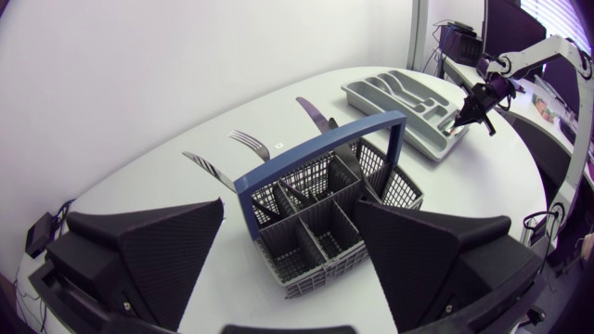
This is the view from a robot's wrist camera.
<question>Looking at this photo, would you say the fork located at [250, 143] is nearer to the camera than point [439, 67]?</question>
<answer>yes</answer>
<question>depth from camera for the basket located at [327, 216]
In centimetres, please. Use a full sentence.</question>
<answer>From where the picture was taken, the basket located at [327, 216] is about 28.7 cm away.</answer>
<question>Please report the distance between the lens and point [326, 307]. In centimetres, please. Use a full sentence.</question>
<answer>The camera sees point [326, 307] at a depth of 24.8 cm.</answer>
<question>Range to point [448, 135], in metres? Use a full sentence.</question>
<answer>From the lens, point [448, 135] is about 0.461 m away.</answer>
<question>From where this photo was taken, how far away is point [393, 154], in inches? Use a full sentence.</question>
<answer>Relative to the camera, point [393, 154] sits at a depth of 10.7 in.</answer>
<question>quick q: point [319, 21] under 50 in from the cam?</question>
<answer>yes</answer>
